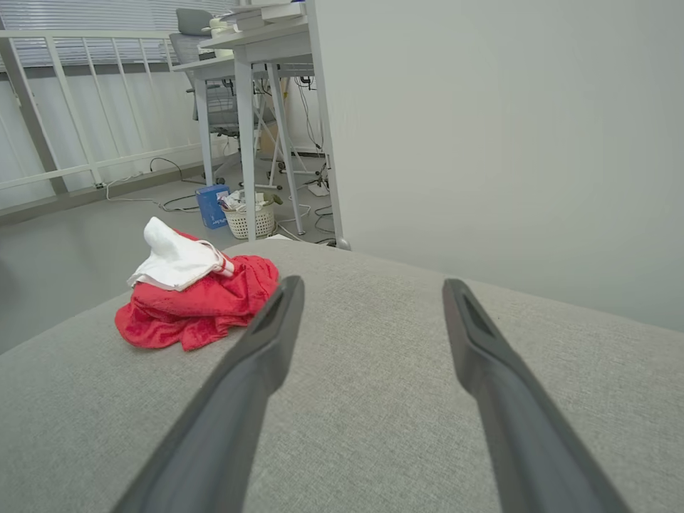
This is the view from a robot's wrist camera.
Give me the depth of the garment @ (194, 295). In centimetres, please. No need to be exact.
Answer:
36 cm
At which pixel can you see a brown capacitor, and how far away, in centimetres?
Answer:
Brown capacitor not visible
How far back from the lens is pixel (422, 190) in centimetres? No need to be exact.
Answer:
68 cm
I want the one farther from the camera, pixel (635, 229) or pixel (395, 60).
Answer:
Pixel (395, 60)
